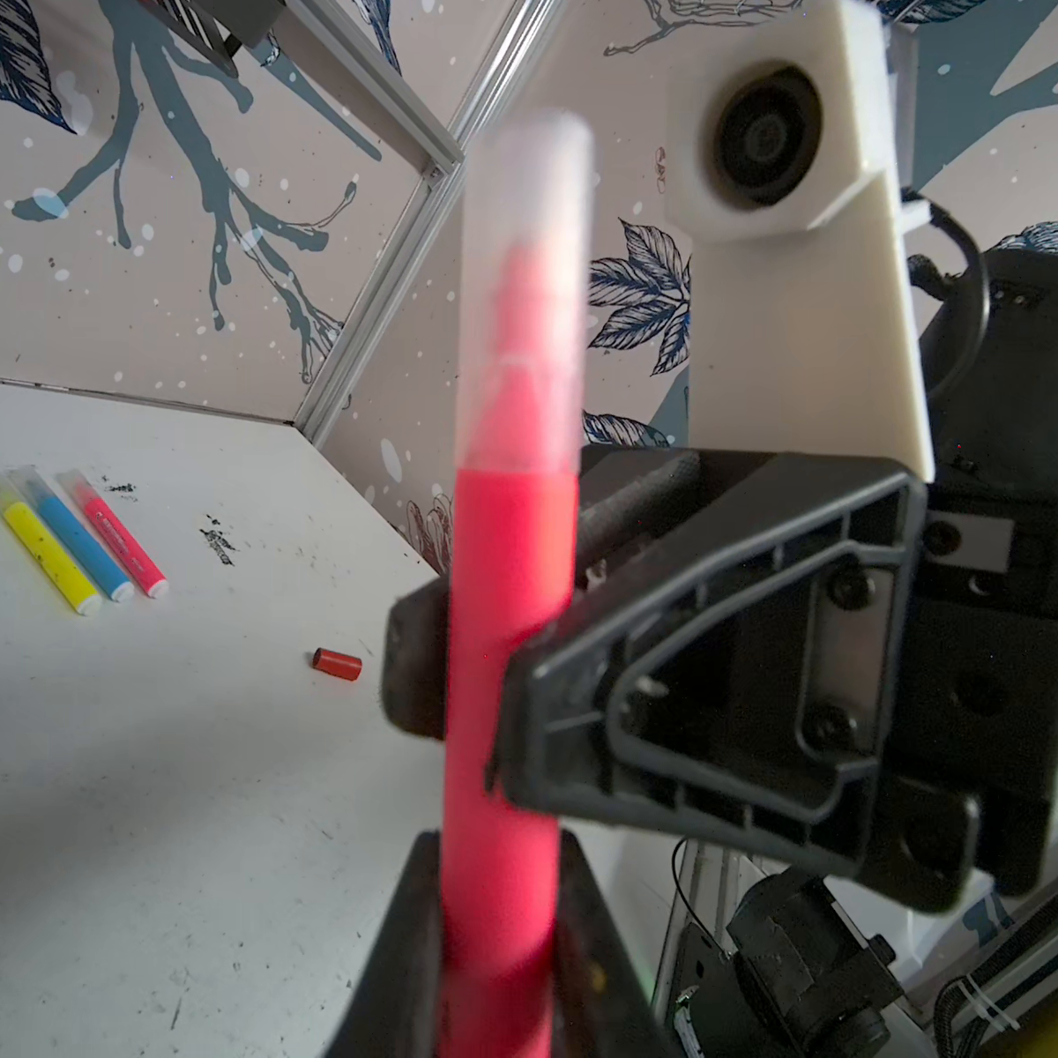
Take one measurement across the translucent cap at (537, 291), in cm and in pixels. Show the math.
Actual size: about 1.4 cm
Edges: (460, 288), (586, 293)
Apparent size = sqrt((586 - 460)^2 + (293 - 288)^2) = 126 px
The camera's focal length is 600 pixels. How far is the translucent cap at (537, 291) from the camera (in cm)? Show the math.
Distance from the camera = focal length * actual size / apparent size = 600 * 1.4 / 126 = 6.7 cm
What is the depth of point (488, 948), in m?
0.068
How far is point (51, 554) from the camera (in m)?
0.399
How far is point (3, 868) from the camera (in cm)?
26.3
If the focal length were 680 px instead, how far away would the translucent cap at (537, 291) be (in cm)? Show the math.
Distance from the camera = focal length * actual size / apparent size = 680 * 1.4 / 126 = 7.6 cm
